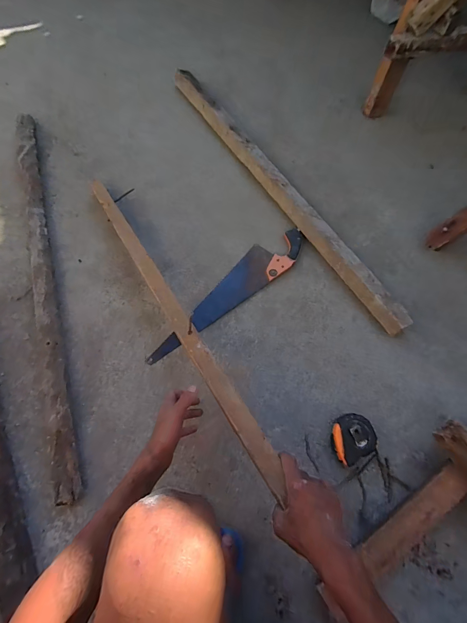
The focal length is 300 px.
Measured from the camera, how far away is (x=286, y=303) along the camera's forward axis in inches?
28.90

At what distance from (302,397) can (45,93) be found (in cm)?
137.1

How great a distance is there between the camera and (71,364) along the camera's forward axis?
66.6 centimetres

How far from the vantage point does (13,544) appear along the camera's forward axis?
1.637 feet

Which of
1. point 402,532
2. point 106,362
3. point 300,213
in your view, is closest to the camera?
point 402,532

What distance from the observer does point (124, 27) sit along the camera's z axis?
132.4 cm

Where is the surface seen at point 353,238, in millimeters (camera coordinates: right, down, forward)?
(328, -199, 821)

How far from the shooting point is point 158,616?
0.680 ft

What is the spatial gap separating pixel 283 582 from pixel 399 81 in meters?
1.353

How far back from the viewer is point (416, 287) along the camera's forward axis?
2.430ft

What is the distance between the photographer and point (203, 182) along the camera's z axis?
2.958 feet

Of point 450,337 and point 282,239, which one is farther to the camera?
point 282,239

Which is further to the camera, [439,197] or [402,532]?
[439,197]

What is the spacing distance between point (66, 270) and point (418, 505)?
92.1 cm

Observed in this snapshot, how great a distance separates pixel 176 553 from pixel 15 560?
0.482 meters

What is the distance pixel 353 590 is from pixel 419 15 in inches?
48.26

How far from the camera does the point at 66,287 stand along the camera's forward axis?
0.723m

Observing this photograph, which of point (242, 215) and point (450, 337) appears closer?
point (450, 337)

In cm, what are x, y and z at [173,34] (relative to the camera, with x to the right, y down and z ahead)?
(-25.8, -117.9, 127.9)

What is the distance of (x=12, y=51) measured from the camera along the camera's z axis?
4.013 ft

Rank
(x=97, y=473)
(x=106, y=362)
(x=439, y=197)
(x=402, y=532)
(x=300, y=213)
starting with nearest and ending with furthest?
(x=402, y=532)
(x=97, y=473)
(x=106, y=362)
(x=300, y=213)
(x=439, y=197)

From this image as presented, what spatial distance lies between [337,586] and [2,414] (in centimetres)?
66.6

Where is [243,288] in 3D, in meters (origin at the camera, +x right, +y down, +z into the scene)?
(0.025, -0.057, 0.741)
